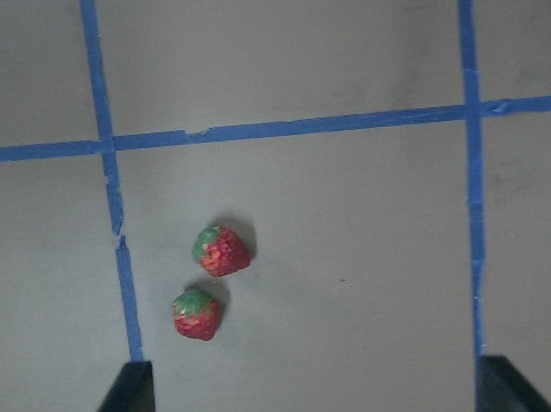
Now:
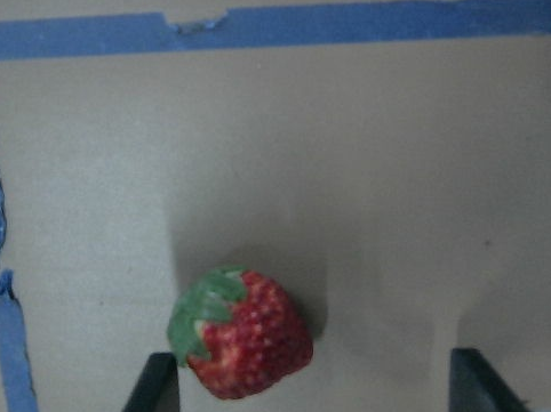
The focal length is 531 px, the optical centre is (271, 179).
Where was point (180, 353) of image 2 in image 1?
[197, 257]
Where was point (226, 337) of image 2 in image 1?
[214, 248]
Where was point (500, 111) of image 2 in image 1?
[315, 160]
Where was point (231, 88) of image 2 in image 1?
[212, 156]
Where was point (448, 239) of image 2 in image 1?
[301, 211]
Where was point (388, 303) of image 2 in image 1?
[280, 239]
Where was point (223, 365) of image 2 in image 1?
[213, 259]
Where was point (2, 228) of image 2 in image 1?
[121, 217]
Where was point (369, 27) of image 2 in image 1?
[262, 132]
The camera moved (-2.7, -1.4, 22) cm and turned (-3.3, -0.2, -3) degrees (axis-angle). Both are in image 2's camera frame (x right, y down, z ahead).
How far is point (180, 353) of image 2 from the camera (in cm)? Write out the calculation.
Match in image 1: (197, 257)
Lens distortion: small
Without the rotation = (197, 257) rotated by (3.3, 0.2, 3) degrees = (196, 222)
Disparity in y = 222 - 353 = -131 px
Pixels from centre = 222 - 179 = 43 px
Depth = (focal length · move down - pixels from centre · move ahead) / disparity = (531 · (-1.4) - 43 · 22) / (-131) = (-743.4 - 946) / (-131) = -1689.4 / (-131) = 12.9 cm
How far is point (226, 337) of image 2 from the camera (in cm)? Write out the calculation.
Match in image 1: (214, 248)
Lens distortion: small
Without the rotation = (214, 248) rotated by (3.3, 0.2, 3) degrees = (213, 214)
Disparity in y = 214 - 337 = -123 px
Pixels from centre = 214 - 179 = 35 px
Depth = (focal length · move down - pixels from centre · move ahead) / disparity = (531 · (-1.4) - 35 · 22) / (-123) = (-743.4 - 770) / (-123) = -1513.4 / (-123) = 12.3 cm
